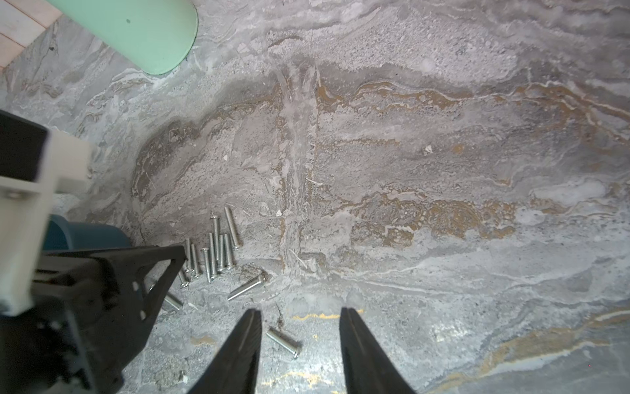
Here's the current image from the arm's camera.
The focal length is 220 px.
- Estimate the camera's range to pixel <275, 87>. Give it in centimeters. No need to be exact.
- 24 cm
- checking depth order, pixel <533, 171> or pixel <214, 190> nearer the camera?
- pixel <533, 171>
- What is the depth value of pixel <465, 297>, in centimeters? No need to be exact.
- 17 cm
- is the camera less than 38 cm away from pixel <342, 202>
Answer yes or no.
- yes
- How far back from the lens is pixel <549, 279>, in centimeters? No need to be exact.
- 16 cm
- Give me the range from the camera to pixel <538, 61>. Give it in centimeters. No need to be exact.
- 17 cm
